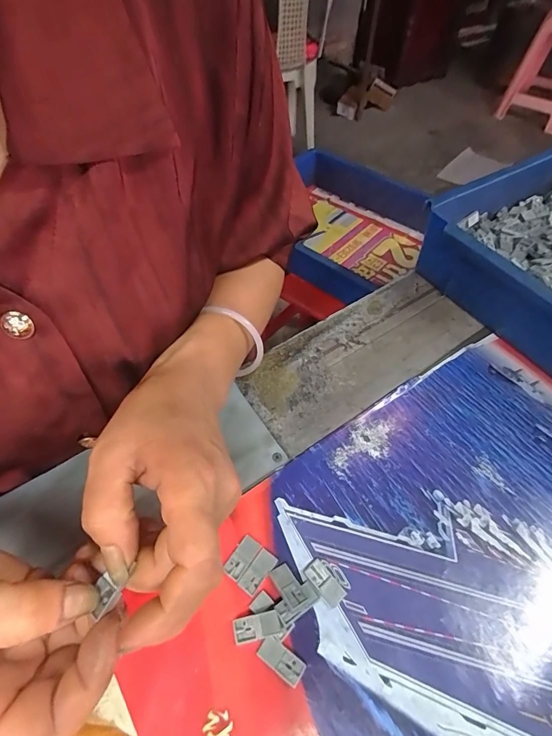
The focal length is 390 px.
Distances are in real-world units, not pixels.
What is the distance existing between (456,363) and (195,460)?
0.286 metres

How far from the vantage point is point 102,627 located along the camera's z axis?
0.165m

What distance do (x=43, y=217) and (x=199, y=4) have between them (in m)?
0.125

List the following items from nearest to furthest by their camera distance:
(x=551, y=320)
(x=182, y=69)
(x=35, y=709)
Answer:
(x=35, y=709)
(x=182, y=69)
(x=551, y=320)

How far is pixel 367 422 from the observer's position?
0.325 meters

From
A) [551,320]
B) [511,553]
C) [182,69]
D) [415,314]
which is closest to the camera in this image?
[182,69]

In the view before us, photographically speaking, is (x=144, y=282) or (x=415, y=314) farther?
(x=415, y=314)

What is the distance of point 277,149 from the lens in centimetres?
28.3

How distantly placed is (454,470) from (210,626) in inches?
8.19

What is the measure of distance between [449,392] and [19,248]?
0.329m

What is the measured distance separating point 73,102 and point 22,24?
0.085ft

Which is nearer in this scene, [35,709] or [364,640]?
[35,709]

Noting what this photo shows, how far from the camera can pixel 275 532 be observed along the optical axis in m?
0.275

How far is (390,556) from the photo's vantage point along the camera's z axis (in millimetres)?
267

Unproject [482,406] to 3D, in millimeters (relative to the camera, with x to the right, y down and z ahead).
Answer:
(181, 34, 340)

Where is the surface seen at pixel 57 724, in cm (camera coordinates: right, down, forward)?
(-8.6, 14.0, 15.2)

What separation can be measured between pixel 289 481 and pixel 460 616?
138 millimetres

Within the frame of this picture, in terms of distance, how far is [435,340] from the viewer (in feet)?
1.255

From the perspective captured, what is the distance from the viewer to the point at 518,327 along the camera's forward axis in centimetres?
35.3

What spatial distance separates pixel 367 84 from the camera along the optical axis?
2199mm

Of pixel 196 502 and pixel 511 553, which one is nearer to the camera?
pixel 196 502

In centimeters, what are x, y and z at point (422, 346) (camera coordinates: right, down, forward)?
(14.3, -2.1, 37.7)

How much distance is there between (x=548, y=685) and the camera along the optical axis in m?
0.229
